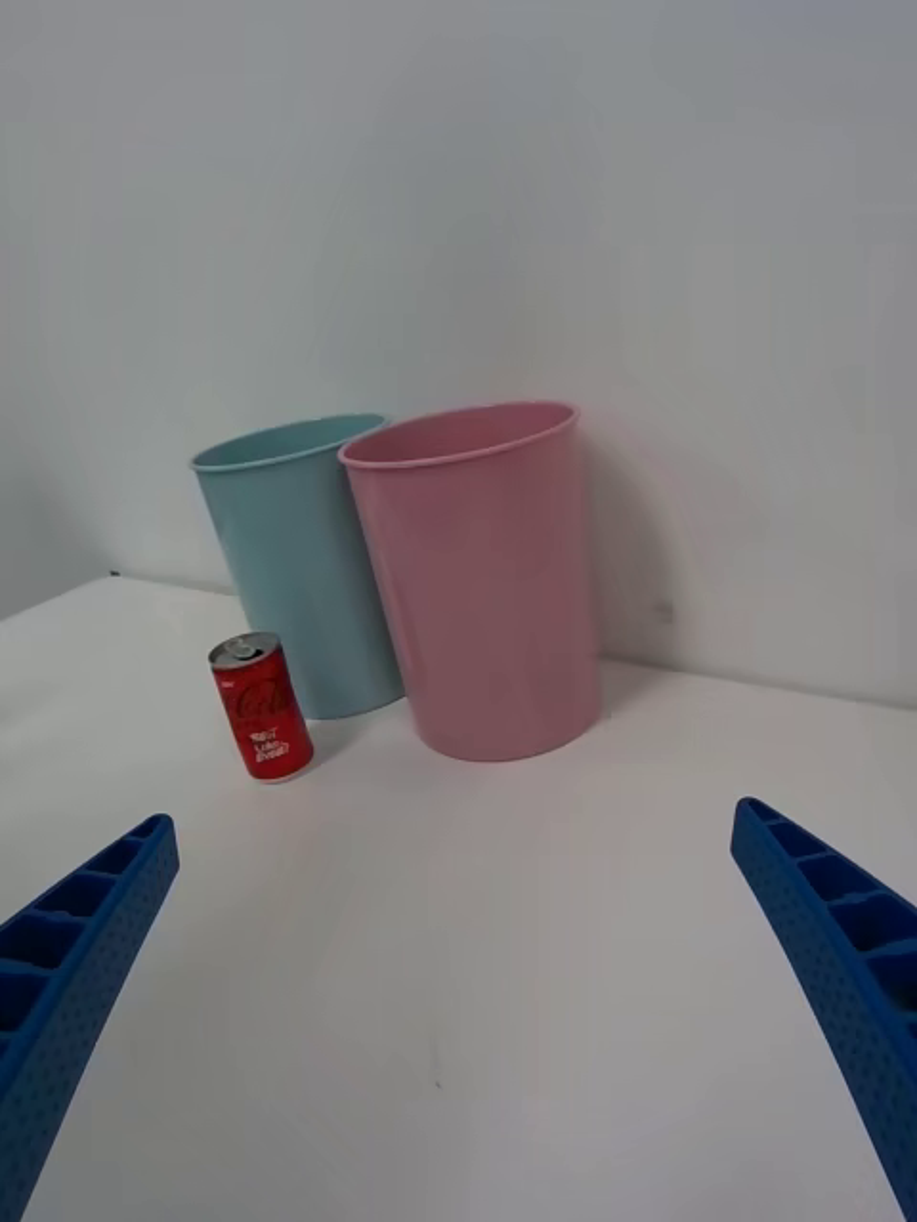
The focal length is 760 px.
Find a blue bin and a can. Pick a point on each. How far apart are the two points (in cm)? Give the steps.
Blue bin: at (308, 562), depth ≈ 57.1 cm
Can: at (262, 705), depth ≈ 53.2 cm
Gap in the image plane ≈ 10.7 cm
Depth gap = 57.1 - 53.2 = 3.9 cm
Distance = sqrt(gap in the image plane^2 + depth gap^2) = sqrt(10.7^2 + 3.9^2) = 11.4 cm
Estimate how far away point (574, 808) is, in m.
0.48
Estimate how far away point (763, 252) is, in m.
0.45
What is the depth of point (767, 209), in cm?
43.7
